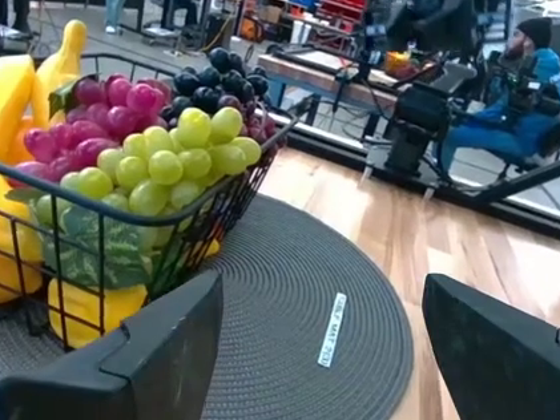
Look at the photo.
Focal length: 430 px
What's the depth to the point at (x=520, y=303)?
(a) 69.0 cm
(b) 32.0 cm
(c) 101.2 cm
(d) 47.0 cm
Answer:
d
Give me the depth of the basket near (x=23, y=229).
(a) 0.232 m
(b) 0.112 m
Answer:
a
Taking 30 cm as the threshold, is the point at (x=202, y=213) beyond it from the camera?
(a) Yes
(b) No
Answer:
b
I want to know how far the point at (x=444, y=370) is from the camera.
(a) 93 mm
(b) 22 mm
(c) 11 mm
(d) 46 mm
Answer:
a
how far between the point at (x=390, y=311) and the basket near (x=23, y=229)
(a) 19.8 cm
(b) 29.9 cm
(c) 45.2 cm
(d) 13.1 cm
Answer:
b
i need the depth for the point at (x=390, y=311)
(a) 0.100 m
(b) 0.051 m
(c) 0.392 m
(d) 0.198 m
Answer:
c
